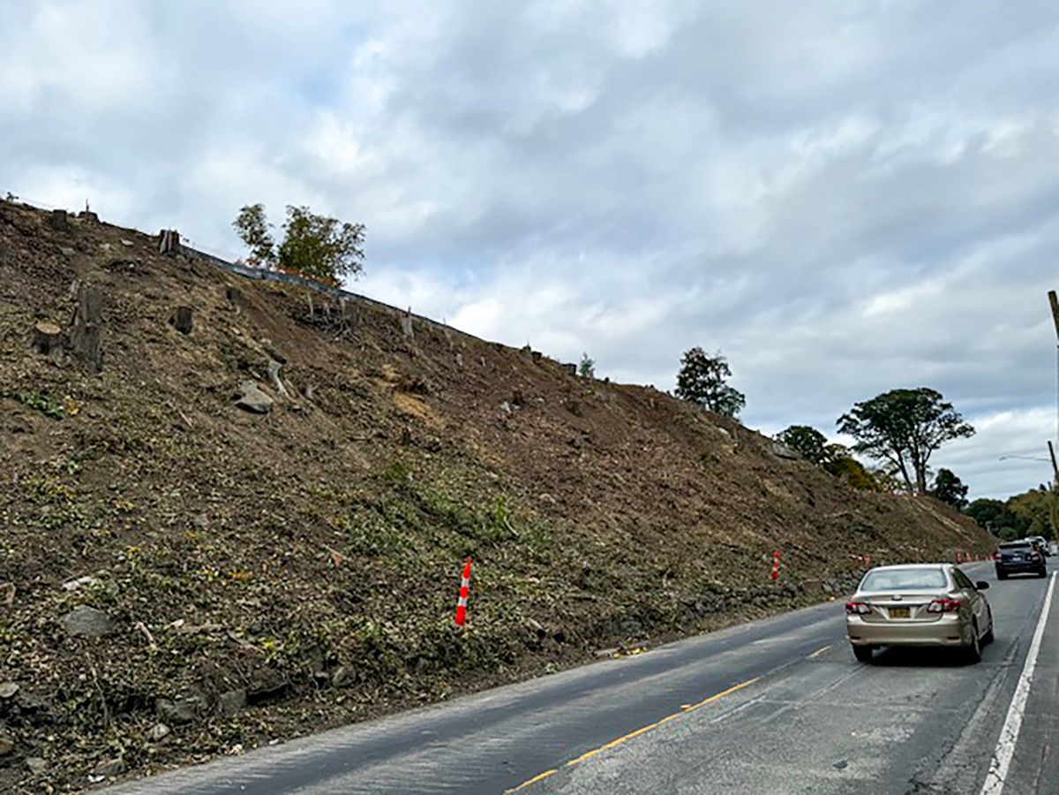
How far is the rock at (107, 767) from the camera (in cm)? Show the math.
Endpoints: (93, 772), (125, 765)
Real size ≈ 27.9 cm
Size in the image = √((125 - 93)² + (772 - 765)²) = 33 px
Focal length ≈ 840 px
Distance from the camera = focal length × real size / size in the image = 840 × 27.9 / 33 = 710.2 cm
